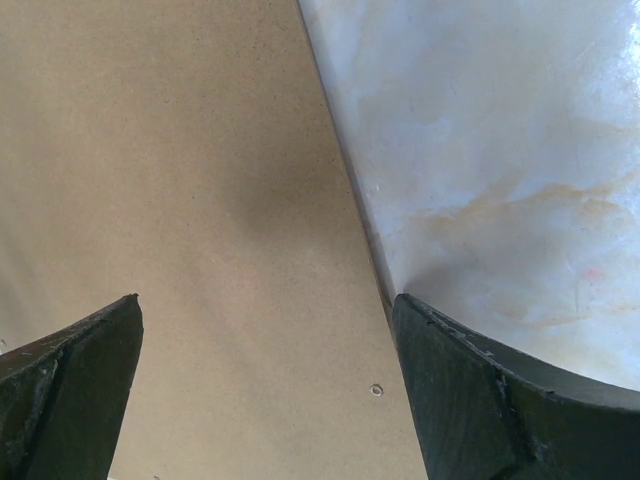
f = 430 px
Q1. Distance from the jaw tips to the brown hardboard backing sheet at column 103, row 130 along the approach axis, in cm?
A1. 7.6 cm

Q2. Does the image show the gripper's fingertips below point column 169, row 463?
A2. no

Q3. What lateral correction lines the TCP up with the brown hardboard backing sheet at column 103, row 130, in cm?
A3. 7.1 cm to the left

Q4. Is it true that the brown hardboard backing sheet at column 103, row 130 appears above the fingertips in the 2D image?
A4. yes

